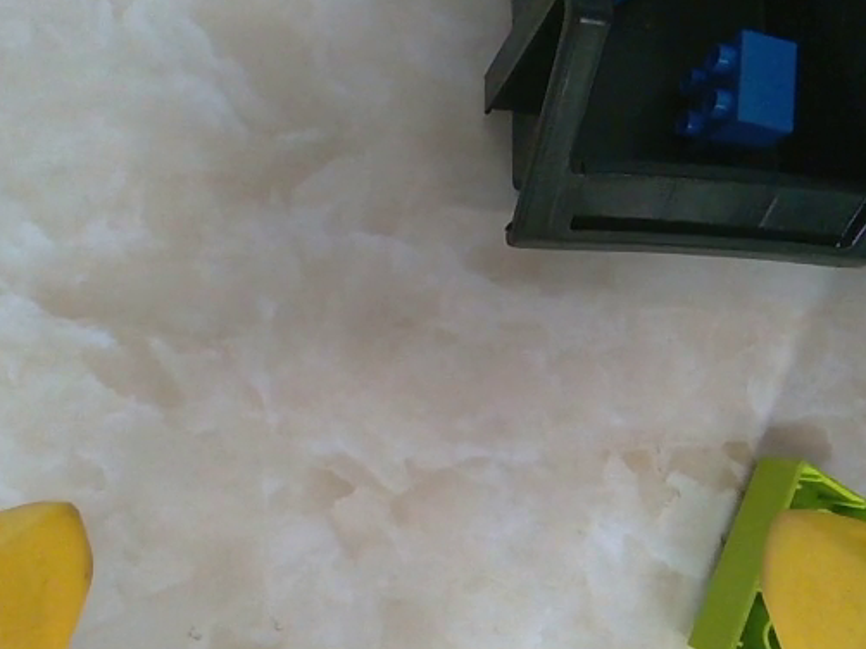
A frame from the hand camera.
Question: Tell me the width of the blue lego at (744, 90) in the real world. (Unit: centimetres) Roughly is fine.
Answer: ~3 centimetres

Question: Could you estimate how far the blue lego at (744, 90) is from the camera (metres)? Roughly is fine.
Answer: ~0.21 metres

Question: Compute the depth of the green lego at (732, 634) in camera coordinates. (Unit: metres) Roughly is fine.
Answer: ~0.19 metres

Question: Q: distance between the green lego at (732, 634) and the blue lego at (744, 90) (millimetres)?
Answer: ~160 millimetres

